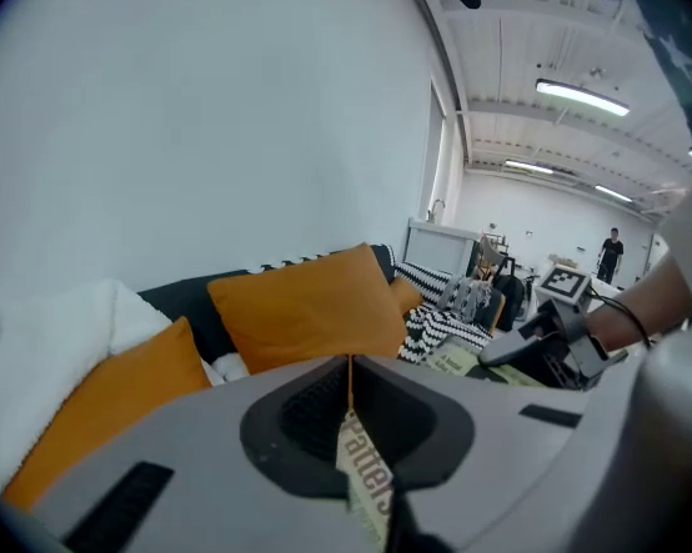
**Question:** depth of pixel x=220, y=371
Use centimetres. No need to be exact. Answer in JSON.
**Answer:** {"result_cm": 30}

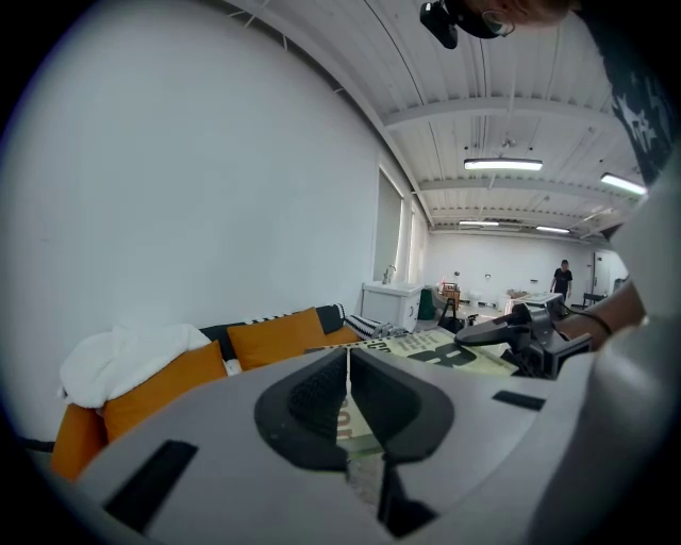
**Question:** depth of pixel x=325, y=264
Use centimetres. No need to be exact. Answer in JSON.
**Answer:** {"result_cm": 75}

